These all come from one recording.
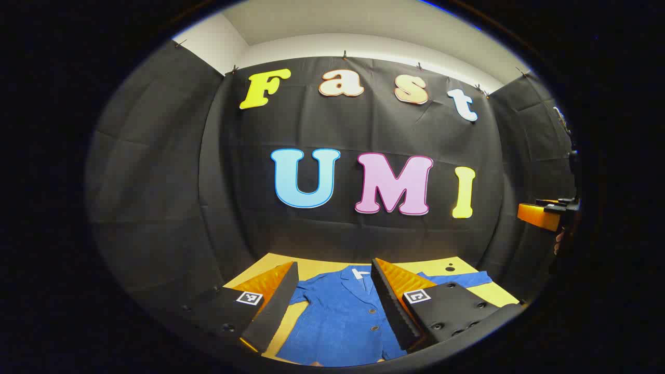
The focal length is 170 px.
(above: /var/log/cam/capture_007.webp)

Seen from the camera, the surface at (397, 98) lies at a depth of 0.69 m.
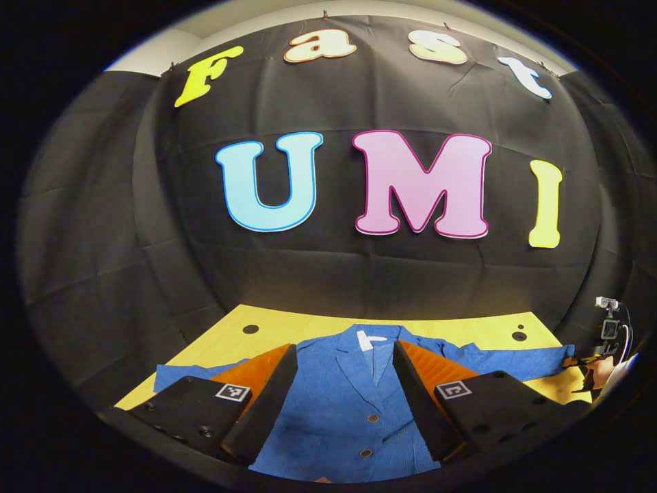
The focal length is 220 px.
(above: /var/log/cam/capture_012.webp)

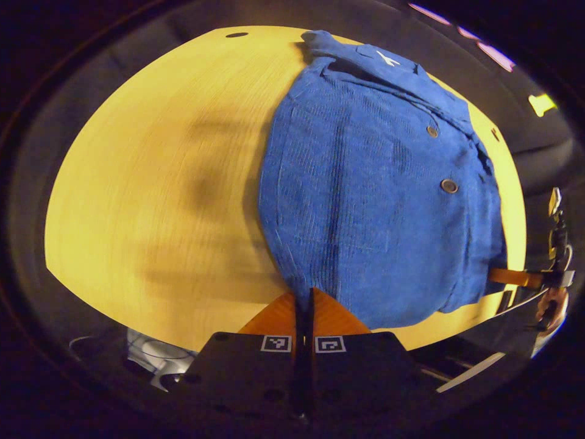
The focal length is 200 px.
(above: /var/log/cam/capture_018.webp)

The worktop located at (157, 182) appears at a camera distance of 0.16 m.
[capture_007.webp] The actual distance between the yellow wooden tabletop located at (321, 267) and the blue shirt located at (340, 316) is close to 0.40 m.
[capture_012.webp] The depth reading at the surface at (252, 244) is 0.68 m.
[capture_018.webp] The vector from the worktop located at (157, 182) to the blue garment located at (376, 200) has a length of 0.22 m.
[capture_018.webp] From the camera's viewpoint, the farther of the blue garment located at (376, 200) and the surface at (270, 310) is the blue garment located at (376, 200).
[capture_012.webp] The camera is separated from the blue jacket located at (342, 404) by 0.34 m.
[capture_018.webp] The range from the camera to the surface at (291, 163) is 0.16 m.
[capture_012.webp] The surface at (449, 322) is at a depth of 0.60 m.
